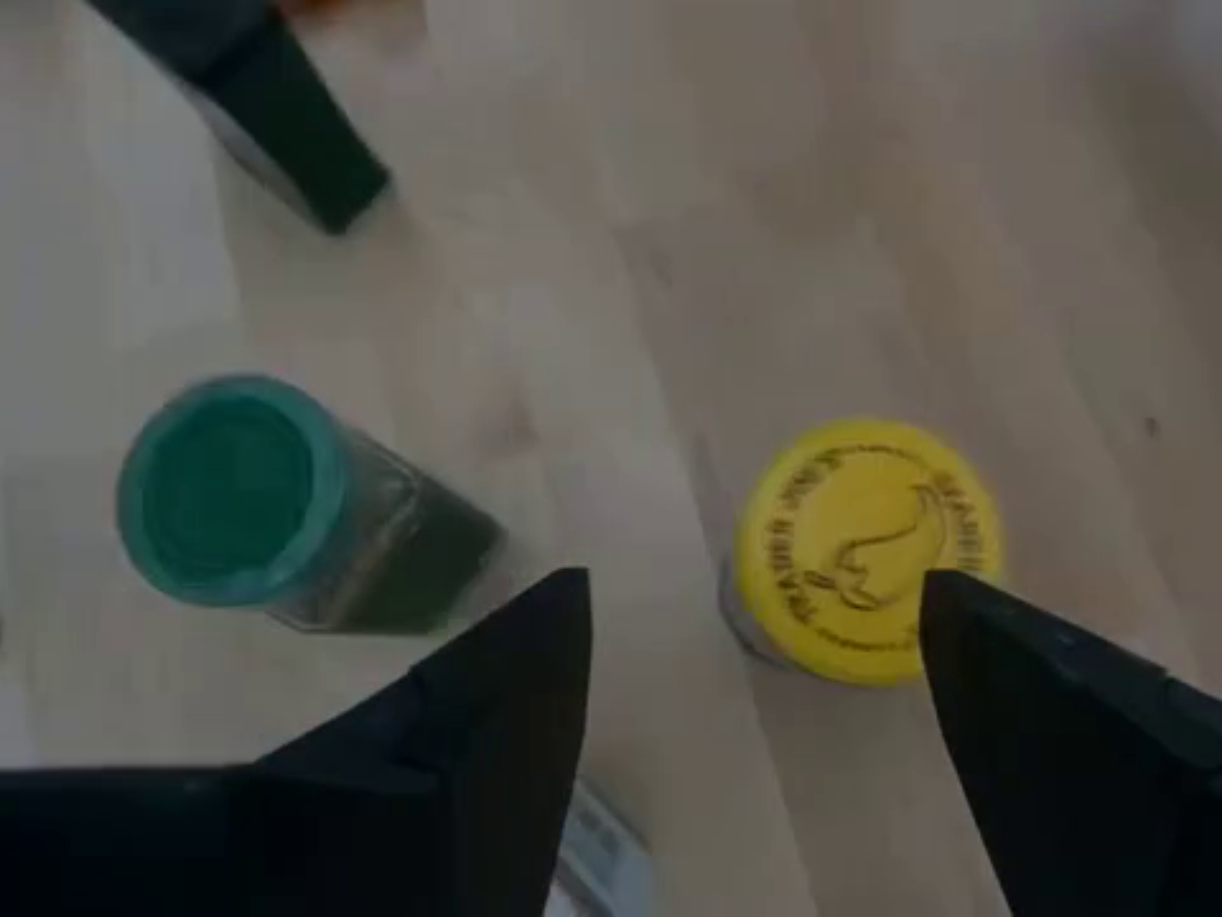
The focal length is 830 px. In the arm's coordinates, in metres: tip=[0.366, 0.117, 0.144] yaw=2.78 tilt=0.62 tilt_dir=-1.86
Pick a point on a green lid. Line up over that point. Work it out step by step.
Green lid: at (240, 492)
Spot straight below the gripper: (750, 622)
Gap right in the picture ≈ -0.093 m
Gap up in the picture ≈ 0.023 m
Picture right, in the arm's axes = (cos(yaw), sin(yaw)) = (cos(2.78), sin(2.78)) = (-0.935, 0.354)
Picture up, in the arm's axes = (-sin(yaw), cos(yaw)) = (-0.354, -0.935)
Move = gap right * picture right + gap up * picture up = -0.093 * (-0.935, 0.354) + 0.023 * (-0.354, -0.935) = (0.079, -0.054) m
Target = tip + move = (0.366, 0.117) + (0.079, -0.054) = (0.445, 0.063) m
Distance to move = sqrt(0.079^2 + (-0.054)^2) = 0.096 m
Lined up before the move (within 0.02 m)? 0.096 >= 0.02, so no
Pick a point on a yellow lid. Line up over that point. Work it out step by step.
Yellow lid: at (866, 551)
Spot straight below the gripper: (750, 622)
Gap right in the picture ≈ 0.020 m
Gap up in the picture ≈ 0.012 m
Picture right, in the arm's axes = (cos(yaw), sin(yaw)) = (cos(2.78), sin(2.78)) = (-0.935, 0.354)
Picture up, in the arm's axes = (-sin(yaw), cos(yaw)) = (-0.354, -0.935)
Move = gap right * picture right + gap up * picture up = 0.020 * (-0.935, 0.354) + 0.012 * (-0.354, -0.935) = (-0.023, -0.004) m
Target = tip + move = (0.366, 0.117) + (-0.023, -0.004) = (0.343, 0.113) m
Distance to move = sqrt((-0.023)^2 + (-0.004)^2) = 0.023 m
Lined up before the move (within 0.02 m)? 0.023 >= 0.02, so no
